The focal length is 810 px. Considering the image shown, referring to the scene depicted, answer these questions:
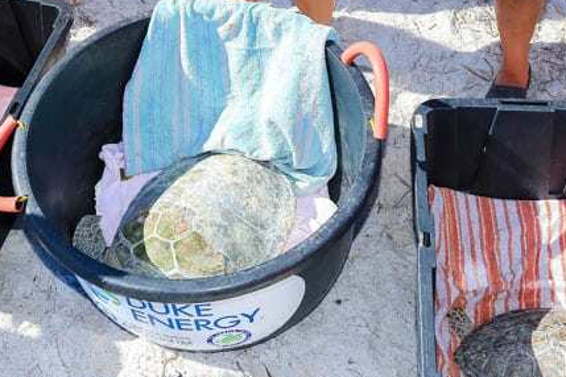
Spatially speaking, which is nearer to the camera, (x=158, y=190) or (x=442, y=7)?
(x=158, y=190)

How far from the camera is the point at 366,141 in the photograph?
197cm

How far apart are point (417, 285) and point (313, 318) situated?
16.9 inches

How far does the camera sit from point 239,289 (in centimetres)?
174

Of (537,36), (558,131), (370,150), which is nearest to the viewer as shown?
(370,150)

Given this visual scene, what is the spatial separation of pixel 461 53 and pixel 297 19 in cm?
90

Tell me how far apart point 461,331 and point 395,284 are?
0.26m

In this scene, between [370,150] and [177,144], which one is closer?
[370,150]

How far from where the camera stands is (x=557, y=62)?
2.89 meters

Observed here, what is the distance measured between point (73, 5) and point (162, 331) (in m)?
1.63

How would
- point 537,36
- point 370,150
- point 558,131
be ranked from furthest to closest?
1. point 537,36
2. point 558,131
3. point 370,150

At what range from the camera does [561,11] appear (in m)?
3.05

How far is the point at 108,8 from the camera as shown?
312 centimetres

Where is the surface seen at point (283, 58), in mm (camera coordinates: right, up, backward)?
(0, 368, -2293)

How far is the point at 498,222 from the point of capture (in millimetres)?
2452

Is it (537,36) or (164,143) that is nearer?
(164,143)

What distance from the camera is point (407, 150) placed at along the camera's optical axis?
2684mm

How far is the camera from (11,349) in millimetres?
2256

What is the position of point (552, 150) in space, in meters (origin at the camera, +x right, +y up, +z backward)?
(0.78, 0.11, -2.35)

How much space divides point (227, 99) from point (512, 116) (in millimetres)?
826

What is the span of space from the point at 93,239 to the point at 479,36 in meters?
1.62

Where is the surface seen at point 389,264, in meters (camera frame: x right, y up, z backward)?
(0.32, -0.23, -2.42)

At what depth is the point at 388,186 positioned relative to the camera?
2.59 metres
